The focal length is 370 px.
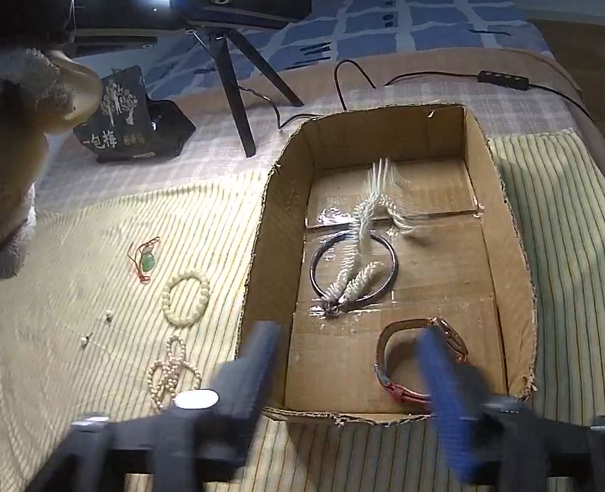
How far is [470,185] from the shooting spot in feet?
1.00

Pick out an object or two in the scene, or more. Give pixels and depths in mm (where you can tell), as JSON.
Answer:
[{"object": "bed", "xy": [570, 200], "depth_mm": 262}, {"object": "tripod", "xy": [230, 85], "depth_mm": 423}, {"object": "watch", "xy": [402, 357], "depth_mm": 238}, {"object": "red-corded pendant", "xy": [147, 261], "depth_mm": 391}, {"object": "cardboard box", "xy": [512, 239], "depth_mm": 209}, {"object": "bangle", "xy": [321, 261]}]

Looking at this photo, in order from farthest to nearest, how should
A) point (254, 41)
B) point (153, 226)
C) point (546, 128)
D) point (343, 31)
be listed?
point (254, 41) > point (343, 31) > point (153, 226) > point (546, 128)

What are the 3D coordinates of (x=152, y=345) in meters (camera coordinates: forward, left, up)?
(0.318, 0.143, -0.093)

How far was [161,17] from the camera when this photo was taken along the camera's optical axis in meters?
0.14

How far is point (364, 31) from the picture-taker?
2.139 feet

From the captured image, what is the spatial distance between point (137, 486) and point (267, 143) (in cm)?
40.7

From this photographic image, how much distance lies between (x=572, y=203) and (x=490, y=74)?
240 millimetres

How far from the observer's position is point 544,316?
220 mm

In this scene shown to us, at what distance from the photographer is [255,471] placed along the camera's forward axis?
0.740 feet

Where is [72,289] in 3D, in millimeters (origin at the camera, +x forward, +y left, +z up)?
(408, 299, -58)

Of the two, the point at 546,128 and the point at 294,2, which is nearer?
the point at 294,2

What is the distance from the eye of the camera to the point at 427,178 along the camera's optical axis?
0.33 meters

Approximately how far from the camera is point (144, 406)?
28.3 centimetres

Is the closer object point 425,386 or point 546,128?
point 425,386

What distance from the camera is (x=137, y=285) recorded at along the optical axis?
0.37 metres

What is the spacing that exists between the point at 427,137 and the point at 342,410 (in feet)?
0.83

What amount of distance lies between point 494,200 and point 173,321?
0.955 ft
